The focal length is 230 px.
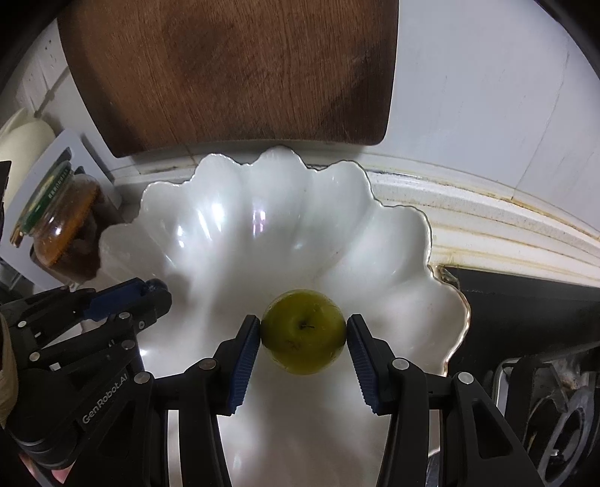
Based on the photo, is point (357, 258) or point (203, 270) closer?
point (357, 258)

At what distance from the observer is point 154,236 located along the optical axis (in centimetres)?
18.1

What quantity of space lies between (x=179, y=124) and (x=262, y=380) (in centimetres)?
20.3

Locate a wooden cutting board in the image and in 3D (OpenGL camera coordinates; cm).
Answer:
[233, 75], at (-4.2, 11.0, -10.2)

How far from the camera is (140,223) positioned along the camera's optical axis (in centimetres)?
17.0

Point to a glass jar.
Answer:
(64, 225)

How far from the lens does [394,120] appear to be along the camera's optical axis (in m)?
0.14

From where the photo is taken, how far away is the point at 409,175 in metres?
0.18

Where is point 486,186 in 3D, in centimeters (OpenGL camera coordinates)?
(17.5, 6.8, -16.1)

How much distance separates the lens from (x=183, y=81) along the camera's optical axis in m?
0.10

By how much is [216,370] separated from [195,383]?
0.033 feet

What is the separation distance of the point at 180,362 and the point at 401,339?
16.9 centimetres

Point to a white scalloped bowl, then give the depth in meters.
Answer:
(263, 217), 0.202 meters

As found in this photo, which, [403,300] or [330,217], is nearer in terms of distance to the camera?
[403,300]

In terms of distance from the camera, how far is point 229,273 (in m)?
0.19

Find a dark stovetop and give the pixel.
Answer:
[525,307]

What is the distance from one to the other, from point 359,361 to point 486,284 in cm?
16.6

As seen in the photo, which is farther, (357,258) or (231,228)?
(231,228)

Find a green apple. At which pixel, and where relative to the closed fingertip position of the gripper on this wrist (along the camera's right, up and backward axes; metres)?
(303,332), offset (-0.001, 0.001, 0.023)

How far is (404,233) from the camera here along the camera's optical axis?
13.9 cm

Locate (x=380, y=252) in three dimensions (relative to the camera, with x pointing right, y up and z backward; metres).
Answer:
(0.055, 0.004, -0.157)

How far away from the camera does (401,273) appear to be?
5.67 inches
